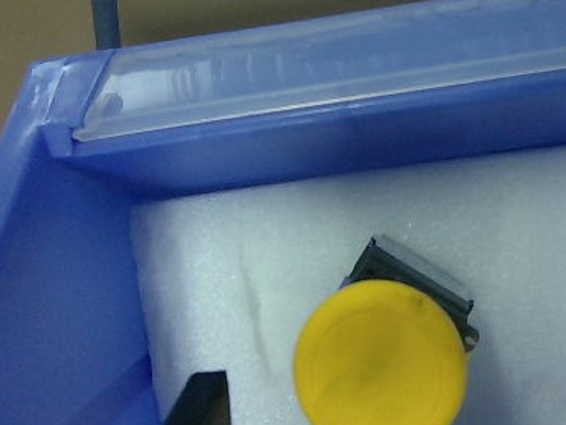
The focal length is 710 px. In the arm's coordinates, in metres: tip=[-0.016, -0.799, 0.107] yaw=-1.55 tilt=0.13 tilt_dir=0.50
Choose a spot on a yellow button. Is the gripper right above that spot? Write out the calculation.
Yellow button: at (378, 361)
Where the gripper would land: (439, 385)
Offset right in the picture ~ -0.013 m
Offset up in the picture ~ 0.008 m
Picture right, in the arm's axes = (cos(yaw), sin(yaw)) = (cos(-1.55), sin(-1.55)) = (0.021, -1.000)
Picture up, in the arm's axes = (-sin(yaw), cos(yaw)) = (1.000, 0.021)
Move = offset right * picture right + offset up * picture up = -0.013 * (0.021, -1.000) + 0.008 * (1.000, 0.021) = (0.008, 0.013) m
Target = tip + move = (-0.016, -0.799) + (0.008, 0.013) = (-0.008, -0.786) m
Distance to move = sqrt(0.008**2 + 0.013**2) = 0.015 m
Lined up (within 0.02 m)? 0.015 < 0.02, so yes
